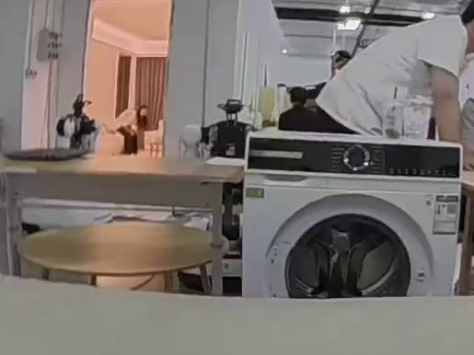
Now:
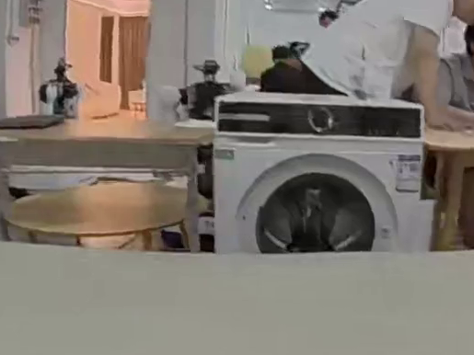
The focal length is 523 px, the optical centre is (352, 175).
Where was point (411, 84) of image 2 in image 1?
[436, 125]
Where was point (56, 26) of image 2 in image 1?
[74, 62]
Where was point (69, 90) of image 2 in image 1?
[87, 126]
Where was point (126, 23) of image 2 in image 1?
[143, 63]
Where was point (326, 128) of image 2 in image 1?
[361, 167]
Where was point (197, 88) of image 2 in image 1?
[219, 127]
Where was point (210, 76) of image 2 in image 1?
[232, 115]
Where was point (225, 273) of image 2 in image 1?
[264, 317]
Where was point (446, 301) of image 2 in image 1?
out of view
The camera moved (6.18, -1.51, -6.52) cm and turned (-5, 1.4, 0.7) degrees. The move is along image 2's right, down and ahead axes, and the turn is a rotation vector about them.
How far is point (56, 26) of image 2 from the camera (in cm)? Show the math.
Match in image 1: (74, 62)
Lens distortion: too large to triangulate
Estimated depth ~ 571.3 cm
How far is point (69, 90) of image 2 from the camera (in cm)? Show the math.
Match in image 1: (87, 126)
Lens distortion: too large to triangulate
Estimated depth ~ 334.4 cm
